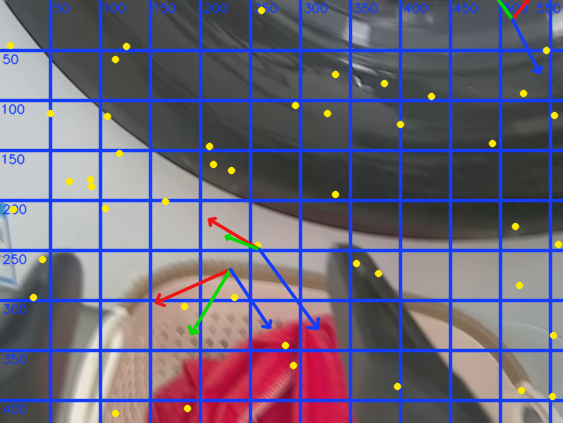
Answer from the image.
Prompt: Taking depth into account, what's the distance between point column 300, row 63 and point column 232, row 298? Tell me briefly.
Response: It comes to 8.2in.

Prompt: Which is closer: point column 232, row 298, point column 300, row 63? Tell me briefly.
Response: Point column 300, row 63, by the look of it.

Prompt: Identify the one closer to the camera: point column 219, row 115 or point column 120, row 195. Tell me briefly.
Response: That would be point column 219, row 115.

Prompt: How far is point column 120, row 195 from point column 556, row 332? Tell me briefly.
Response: Best guess: 14.0in.

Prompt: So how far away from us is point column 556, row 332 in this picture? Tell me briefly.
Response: Depth: 20.0in.

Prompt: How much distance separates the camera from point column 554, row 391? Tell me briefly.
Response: About 22.3in from the camera.

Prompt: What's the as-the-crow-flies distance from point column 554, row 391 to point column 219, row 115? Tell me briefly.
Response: Approximately 16.2in.

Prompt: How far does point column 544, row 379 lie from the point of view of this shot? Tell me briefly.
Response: Roughly 21.8in from the viewpoint.

